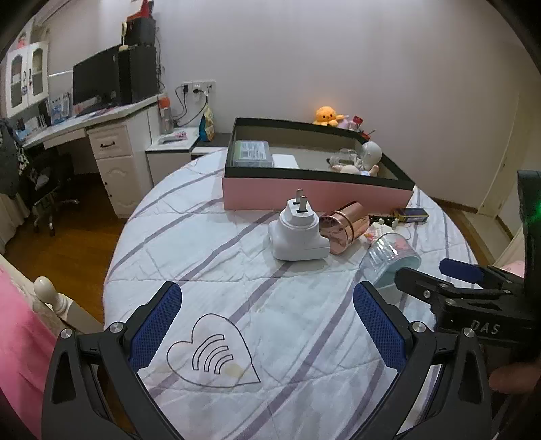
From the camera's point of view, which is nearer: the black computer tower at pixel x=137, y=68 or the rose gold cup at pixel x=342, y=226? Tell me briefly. Should be the rose gold cup.
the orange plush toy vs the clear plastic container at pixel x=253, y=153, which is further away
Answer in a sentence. The orange plush toy is more distant.
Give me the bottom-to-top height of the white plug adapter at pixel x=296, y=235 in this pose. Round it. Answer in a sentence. Its top is 5 cm up.
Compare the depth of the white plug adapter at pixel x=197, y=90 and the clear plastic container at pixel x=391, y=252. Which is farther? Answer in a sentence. The white plug adapter is farther.
